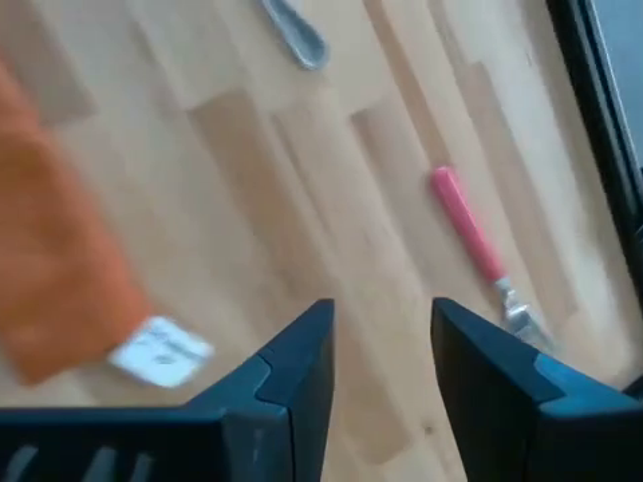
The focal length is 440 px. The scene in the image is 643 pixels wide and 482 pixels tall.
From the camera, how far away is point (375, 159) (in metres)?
0.304

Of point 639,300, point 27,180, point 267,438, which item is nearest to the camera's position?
point 267,438

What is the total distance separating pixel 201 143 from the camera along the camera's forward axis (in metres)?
0.274

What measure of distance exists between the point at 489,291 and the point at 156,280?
0.247 m

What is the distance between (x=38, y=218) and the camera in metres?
0.237

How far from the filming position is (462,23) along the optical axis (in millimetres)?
309

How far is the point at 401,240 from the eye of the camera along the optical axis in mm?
317

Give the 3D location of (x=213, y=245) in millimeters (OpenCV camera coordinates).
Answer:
(-68, 3, 282)

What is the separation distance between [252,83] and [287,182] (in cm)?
6.5

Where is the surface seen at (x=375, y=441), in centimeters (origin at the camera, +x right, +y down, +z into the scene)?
(4.2, 15.3, 33.1)

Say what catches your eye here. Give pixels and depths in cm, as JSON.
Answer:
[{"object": "red-handled fork", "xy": [473, 240], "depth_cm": 33.1}, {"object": "white tag", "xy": [158, 351], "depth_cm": 26.7}]

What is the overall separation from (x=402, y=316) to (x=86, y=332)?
205 millimetres

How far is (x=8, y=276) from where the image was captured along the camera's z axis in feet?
0.770

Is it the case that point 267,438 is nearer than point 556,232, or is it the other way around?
point 267,438

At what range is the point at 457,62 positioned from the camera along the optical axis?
12.28 inches

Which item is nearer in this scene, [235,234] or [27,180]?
[27,180]

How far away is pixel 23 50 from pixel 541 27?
348mm

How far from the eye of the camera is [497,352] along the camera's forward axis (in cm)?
7.4
